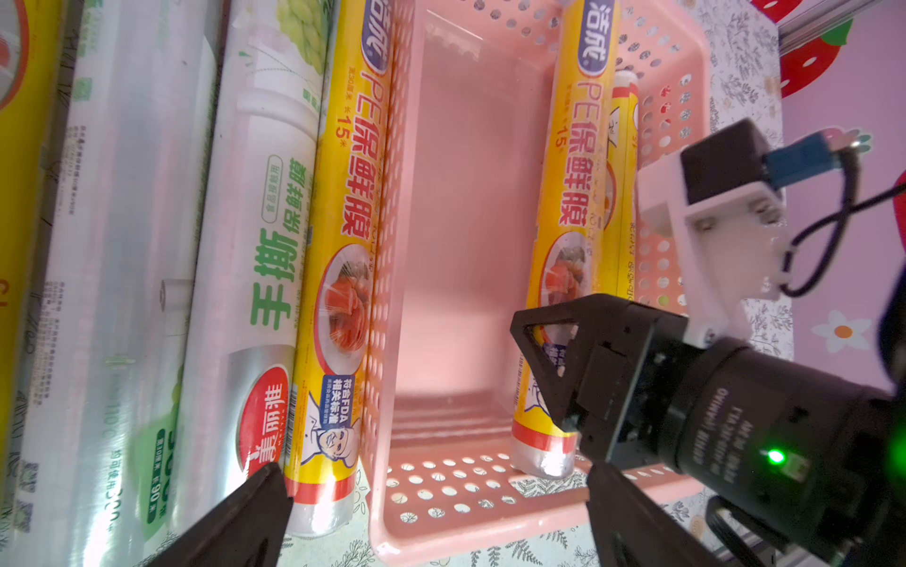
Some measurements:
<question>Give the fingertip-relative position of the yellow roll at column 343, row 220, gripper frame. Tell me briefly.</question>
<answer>You'd move 5.6cm left, 4.1cm up and 11.1cm forward.</answer>
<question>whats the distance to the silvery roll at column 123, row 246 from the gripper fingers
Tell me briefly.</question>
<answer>15.5cm in a straight line.</answer>
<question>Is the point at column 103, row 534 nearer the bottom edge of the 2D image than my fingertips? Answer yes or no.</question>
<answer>Yes.</answer>
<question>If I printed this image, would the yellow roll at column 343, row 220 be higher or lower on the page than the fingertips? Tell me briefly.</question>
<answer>In the image, the yellow roll at column 343, row 220 appears higher than the fingertips.</answer>
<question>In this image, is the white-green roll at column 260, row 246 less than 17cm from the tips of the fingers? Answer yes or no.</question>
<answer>yes</answer>
